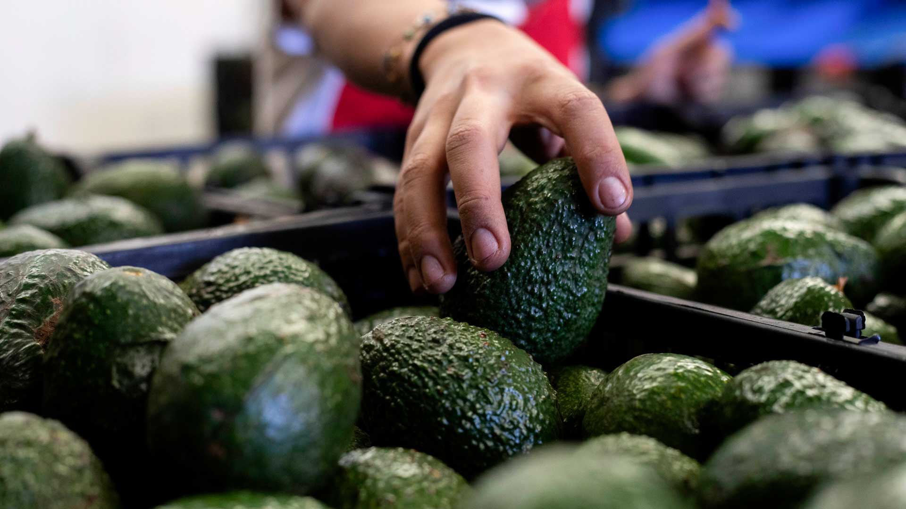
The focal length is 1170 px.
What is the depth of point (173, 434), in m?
0.423
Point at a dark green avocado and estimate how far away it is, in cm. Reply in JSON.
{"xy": [258, 392], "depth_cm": 41.9}
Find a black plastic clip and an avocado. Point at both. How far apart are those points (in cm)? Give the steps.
Black plastic clip: at (846, 327), depth ~ 50.6 cm
Avocado: at (113, 359), depth ~ 45.4 cm
Gap in the image plane ~ 30.3 cm
Depth gap = 50.6 - 45.4 = 5.2 cm
Straight-line distance = sqrt(gap in the image plane**2 + depth gap**2) = sqrt(30.3**2 + 5.2**2) = 30.7 cm
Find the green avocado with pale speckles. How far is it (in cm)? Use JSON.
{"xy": [540, 267], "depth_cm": 55.5}
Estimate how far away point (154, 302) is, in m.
0.472
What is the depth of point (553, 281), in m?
0.555
